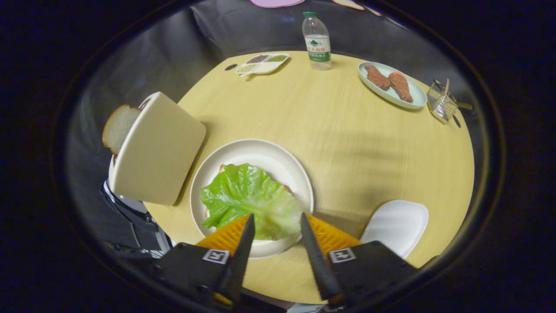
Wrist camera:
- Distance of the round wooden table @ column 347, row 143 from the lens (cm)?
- About 22.2 cm.
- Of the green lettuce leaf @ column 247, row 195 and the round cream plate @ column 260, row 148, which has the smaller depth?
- The green lettuce leaf is closer to the camera.
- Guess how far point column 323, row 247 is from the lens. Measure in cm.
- Somewhere near 8.0 cm.
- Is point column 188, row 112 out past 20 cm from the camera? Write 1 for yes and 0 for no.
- 1
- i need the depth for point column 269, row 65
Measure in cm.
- It's about 33.4 cm away.
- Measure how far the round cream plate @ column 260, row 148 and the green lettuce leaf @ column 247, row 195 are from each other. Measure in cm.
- My estimate is 8.8 cm.
